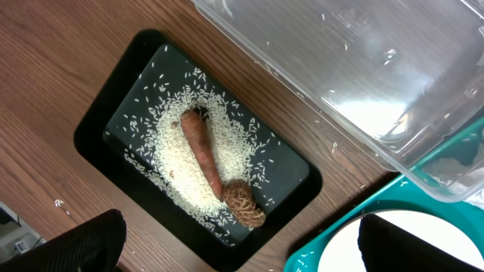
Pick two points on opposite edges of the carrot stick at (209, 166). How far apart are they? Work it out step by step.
Real span ≈ 12.1 cm
Endpoints: (187, 111), (222, 199)
Apparent span = sqrt((222 - 187)^2 + (199 - 111)^2) = 95 px
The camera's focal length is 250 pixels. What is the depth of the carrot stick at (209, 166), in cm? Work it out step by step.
Depth = focal length * real span / apparent span = 250 * 12.1 / 95 = 31.8 cm
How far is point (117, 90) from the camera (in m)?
0.317
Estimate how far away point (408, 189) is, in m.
0.294
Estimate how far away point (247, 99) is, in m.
0.304
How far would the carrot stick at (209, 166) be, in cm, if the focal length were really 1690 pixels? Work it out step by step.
Depth = focal length * real span / apparent span = 1690 * 12.1 / 95 = 215.3 cm
